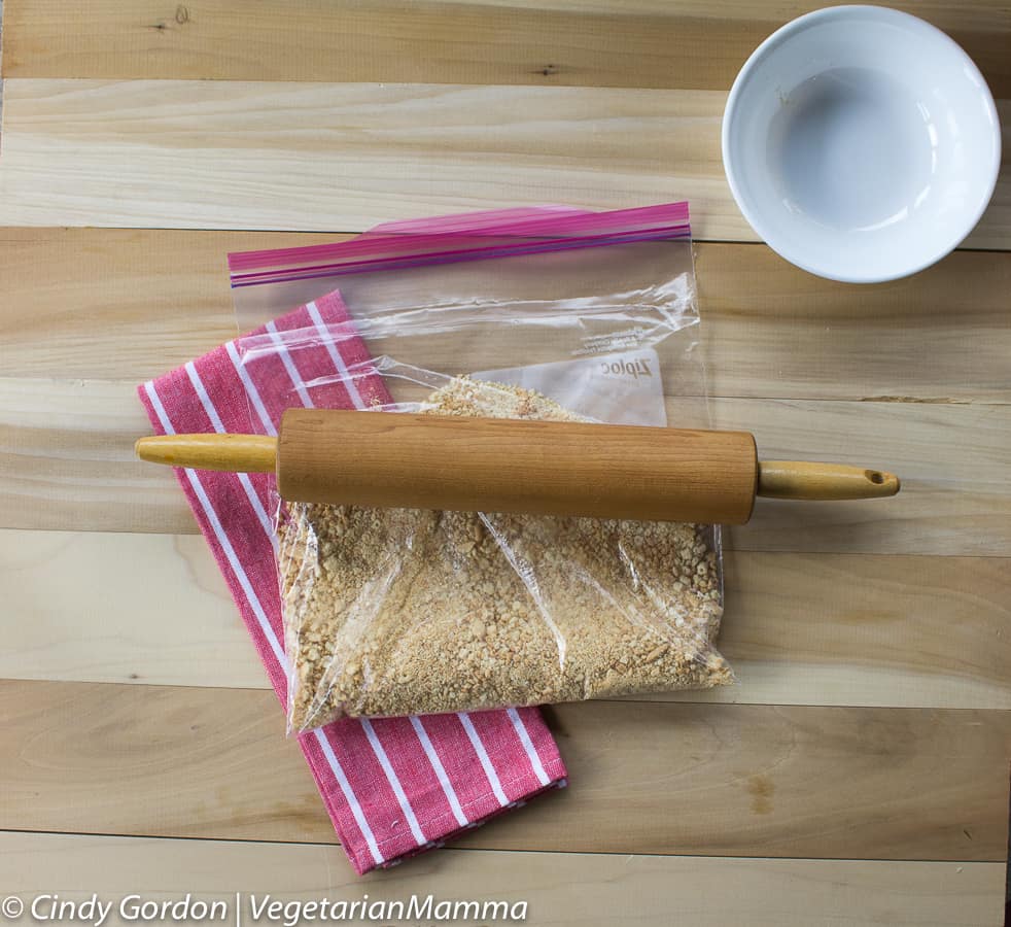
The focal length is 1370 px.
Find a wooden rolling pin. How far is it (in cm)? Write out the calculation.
Pixel: (513, 466)
Edges: (137, 445), (894, 486)
Apparent size = √((894 − 137)² + (486 − 445)²) = 758 px
True size ≈ 39.7 cm
Distance = focal length × true size ÷ apparent size = 1370 × 39.7 ÷ 758 = 71.8 cm
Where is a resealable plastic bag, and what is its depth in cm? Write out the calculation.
Pixel: (493, 364)
Edges: (481, 215), (493, 706)
Apparent size = √((493 − 481)² + (706 − 215)²) = 491 px
True size ≈ 27.7 cm
Distance = focal length × true size ÷ apparent size = 1370 × 27.7 ÷ 491 = 77.3 cm
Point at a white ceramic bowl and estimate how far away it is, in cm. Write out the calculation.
Pixel: (861, 142)
Edges: (747, 62), (974, 225)
Apparent size = √((974 − 747)² + (225 − 62)²) = 279 px
True size ≈ 15.9 cm
Distance = focal length × true size ÷ apparent size = 1370 × 15.9 ÷ 279 = 78.1 cm
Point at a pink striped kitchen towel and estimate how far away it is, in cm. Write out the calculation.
Pixel: (344, 754)
Edges: (208, 354), (451, 836)
Apparent size = √((451 − 208)² + (836 − 354)²) = 540 px
True size ≈ 30.6 cm
Distance = focal length × true size ÷ apparent size = 1370 × 30.6 ÷ 540 = 77.6 cm
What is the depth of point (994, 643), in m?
0.791
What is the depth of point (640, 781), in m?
0.784
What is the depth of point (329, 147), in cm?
79.2
